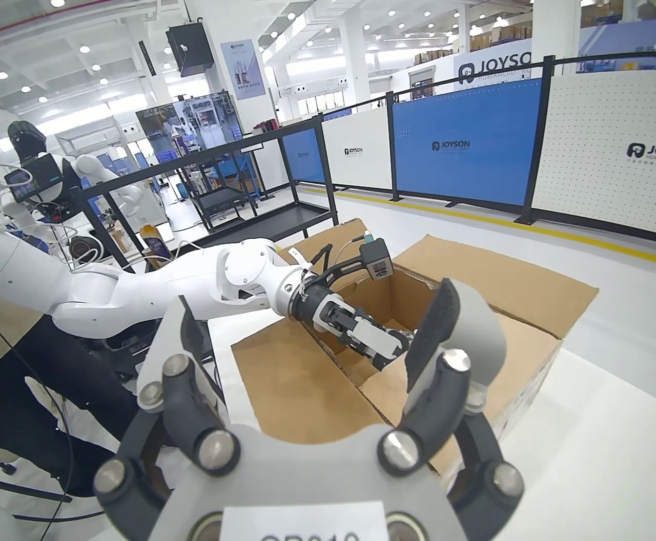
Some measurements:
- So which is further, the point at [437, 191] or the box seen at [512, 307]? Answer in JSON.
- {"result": "point at [437, 191]"}
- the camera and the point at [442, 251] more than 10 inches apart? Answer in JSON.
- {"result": true}
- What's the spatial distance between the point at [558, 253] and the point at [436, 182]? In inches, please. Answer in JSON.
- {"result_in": 53}
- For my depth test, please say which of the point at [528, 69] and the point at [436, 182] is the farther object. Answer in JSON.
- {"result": "point at [436, 182]"}
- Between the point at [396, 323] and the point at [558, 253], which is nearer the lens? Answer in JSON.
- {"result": "point at [396, 323]"}
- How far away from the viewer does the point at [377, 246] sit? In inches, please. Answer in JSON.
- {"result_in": 13}
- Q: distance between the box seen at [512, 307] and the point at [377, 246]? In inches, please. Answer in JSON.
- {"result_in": 9}
